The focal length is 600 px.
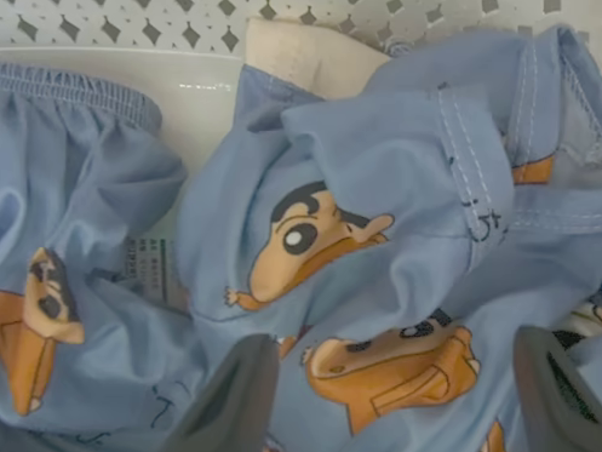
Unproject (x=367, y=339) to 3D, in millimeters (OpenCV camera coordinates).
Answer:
(15, 26, 135)

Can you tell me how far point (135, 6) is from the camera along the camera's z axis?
176 millimetres

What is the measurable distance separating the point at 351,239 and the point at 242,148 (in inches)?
1.47

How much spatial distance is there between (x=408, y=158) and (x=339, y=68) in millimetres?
63

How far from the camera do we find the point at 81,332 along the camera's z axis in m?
0.159

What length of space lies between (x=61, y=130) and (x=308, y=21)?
0.073 metres

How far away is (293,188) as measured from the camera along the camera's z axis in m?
0.142

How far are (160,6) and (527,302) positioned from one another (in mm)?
128

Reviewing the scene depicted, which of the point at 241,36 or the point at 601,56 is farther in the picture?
the point at 241,36

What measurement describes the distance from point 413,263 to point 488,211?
0.021 meters

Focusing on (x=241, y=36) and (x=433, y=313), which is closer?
(x=433, y=313)

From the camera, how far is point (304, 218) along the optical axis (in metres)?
0.141

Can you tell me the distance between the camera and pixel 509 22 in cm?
15.1

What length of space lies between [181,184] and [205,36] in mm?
45

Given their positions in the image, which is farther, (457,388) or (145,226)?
(145,226)

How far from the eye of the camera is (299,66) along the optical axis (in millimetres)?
185

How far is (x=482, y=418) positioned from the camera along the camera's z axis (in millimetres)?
135

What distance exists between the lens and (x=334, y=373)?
0.135 metres

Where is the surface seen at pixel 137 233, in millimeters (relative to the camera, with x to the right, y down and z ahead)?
(-43, 2, 173)

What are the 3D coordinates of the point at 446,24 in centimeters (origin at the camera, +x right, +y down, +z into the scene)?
(4.0, -5.6, 16.4)

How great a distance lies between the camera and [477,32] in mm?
149
